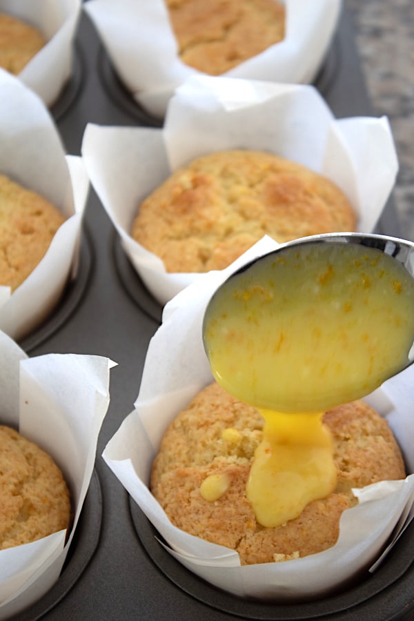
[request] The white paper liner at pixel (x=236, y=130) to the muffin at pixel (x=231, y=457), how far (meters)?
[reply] Best guess: 0.120 meters.
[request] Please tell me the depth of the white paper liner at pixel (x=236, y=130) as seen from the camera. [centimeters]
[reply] Estimated at 40.4 centimeters.
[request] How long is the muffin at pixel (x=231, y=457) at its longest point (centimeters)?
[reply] around 6.6 centimeters
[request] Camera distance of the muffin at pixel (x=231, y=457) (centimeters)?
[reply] 33.2 centimeters or so.
